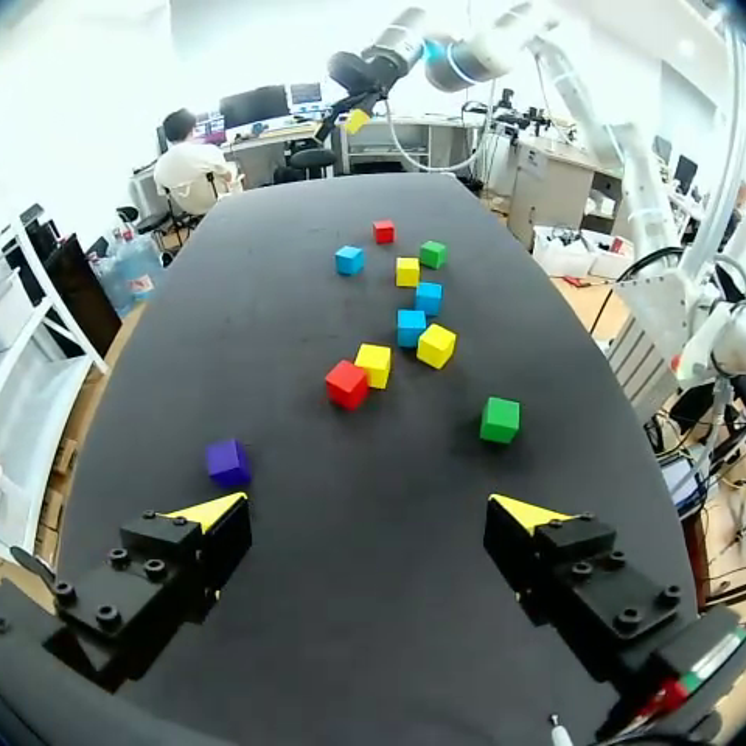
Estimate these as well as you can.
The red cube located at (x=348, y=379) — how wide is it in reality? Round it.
Maybe 4 centimeters.

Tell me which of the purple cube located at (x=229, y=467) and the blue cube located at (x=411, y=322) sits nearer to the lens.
It looks like the purple cube is nearer.

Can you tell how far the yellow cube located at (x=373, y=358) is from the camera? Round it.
I'd say 32 centimeters.

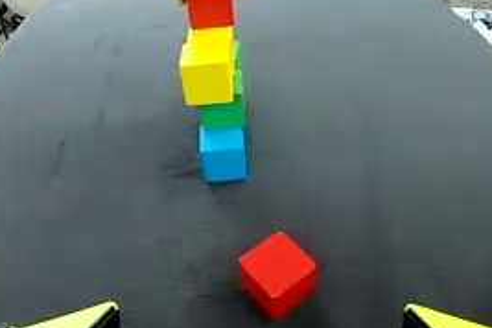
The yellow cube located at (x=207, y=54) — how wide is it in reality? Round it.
Maybe 3 centimeters.

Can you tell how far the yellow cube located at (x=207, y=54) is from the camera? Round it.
I'd say 23 centimeters.

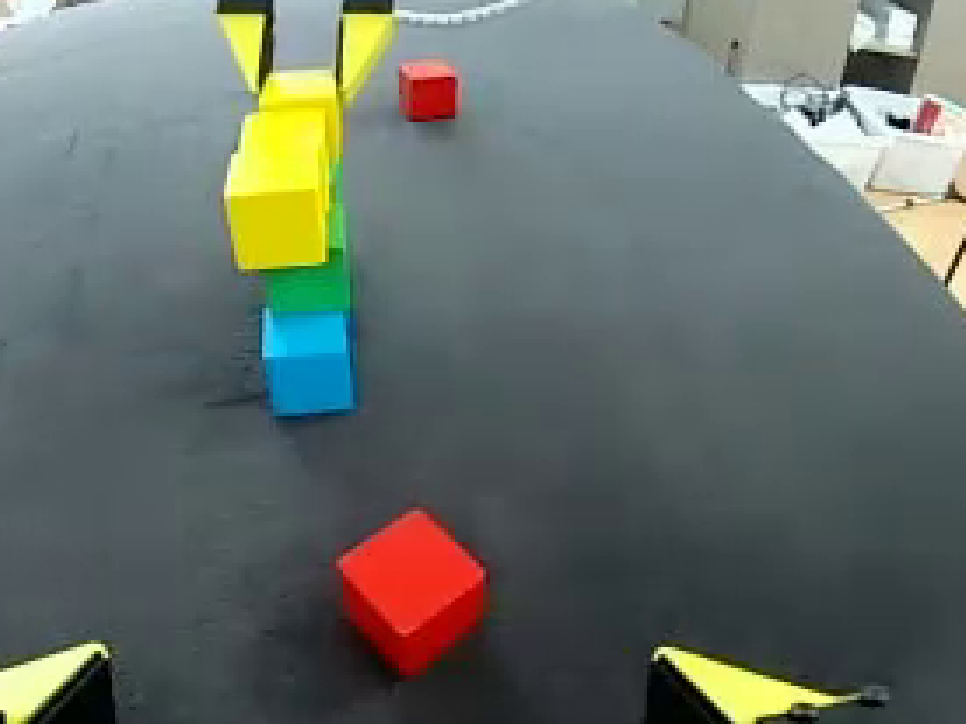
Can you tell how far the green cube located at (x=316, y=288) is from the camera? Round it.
I'd say 26 centimeters.

